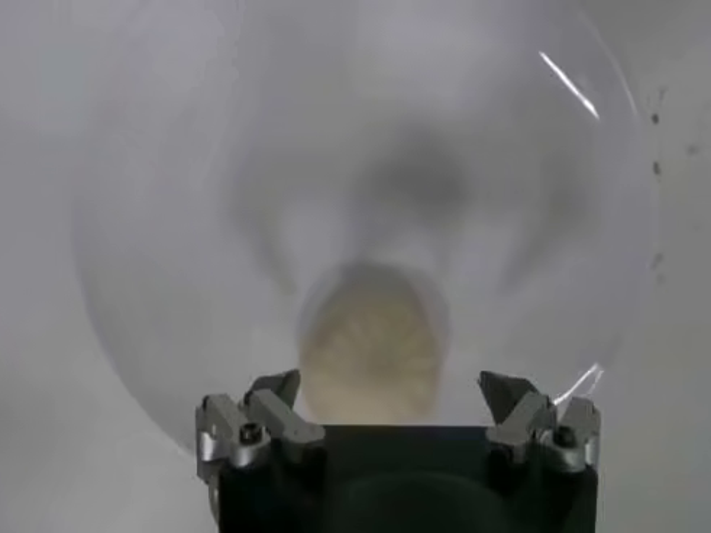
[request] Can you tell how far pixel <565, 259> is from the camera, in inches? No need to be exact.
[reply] 11
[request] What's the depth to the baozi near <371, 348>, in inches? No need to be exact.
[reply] 11
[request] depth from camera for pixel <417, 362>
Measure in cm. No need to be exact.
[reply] 27
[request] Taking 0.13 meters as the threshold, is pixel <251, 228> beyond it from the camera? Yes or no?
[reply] yes
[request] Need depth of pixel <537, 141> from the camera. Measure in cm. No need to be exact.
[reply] 27
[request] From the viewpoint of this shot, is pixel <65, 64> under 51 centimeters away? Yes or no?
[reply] yes
